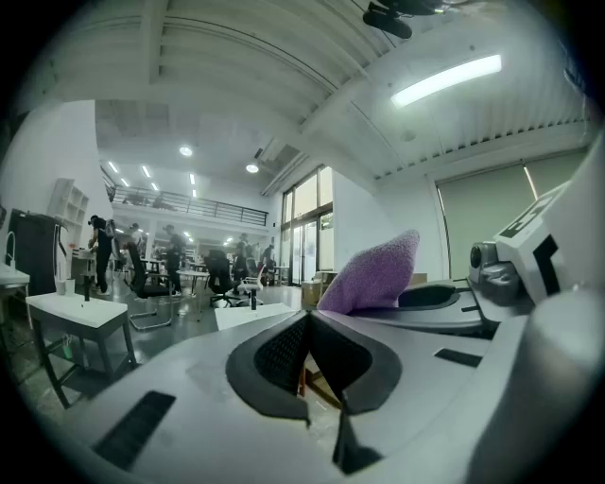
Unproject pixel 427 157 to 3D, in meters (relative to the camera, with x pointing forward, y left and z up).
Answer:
(1.765, -2.080, 1.421)

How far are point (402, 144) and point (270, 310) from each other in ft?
8.879

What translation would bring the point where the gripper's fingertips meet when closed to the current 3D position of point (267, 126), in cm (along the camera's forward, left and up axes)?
(123.5, 43.1, 136.7)

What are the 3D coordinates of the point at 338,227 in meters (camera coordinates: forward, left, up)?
(3.360, -0.811, 0.327)

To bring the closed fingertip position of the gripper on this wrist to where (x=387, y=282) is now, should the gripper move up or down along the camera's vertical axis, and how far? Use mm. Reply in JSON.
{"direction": "up", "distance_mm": 23}

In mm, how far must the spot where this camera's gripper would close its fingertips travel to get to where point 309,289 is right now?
3027

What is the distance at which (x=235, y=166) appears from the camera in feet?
16.553

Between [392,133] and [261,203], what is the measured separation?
612.8 centimetres

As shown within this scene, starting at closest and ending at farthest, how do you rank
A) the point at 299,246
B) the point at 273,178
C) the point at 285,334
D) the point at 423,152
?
the point at 285,334
the point at 423,152
the point at 299,246
the point at 273,178

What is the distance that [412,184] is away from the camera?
2103 millimetres

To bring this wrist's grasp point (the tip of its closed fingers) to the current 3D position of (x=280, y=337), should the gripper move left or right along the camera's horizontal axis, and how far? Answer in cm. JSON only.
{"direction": "left", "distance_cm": 2.1}

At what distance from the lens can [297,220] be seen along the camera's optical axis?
5.350 meters

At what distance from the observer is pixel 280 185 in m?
6.014

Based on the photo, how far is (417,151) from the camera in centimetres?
171.6

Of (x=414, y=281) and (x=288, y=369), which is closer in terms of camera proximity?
(x=288, y=369)

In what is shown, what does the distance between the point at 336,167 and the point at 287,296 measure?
314.8cm

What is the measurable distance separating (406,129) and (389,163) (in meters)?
0.909

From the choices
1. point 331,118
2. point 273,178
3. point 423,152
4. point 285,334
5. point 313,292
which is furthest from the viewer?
point 273,178

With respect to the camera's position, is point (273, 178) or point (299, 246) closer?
point (299, 246)

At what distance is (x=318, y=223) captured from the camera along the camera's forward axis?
14.693ft

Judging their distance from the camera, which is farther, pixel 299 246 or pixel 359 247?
pixel 299 246

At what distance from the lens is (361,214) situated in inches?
114.89

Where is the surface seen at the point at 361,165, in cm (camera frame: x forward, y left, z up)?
(227.6, -100.6, 134.0)

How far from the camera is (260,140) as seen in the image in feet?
12.890

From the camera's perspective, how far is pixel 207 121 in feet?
9.747

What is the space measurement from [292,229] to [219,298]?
3.666m

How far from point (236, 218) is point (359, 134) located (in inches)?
227.04
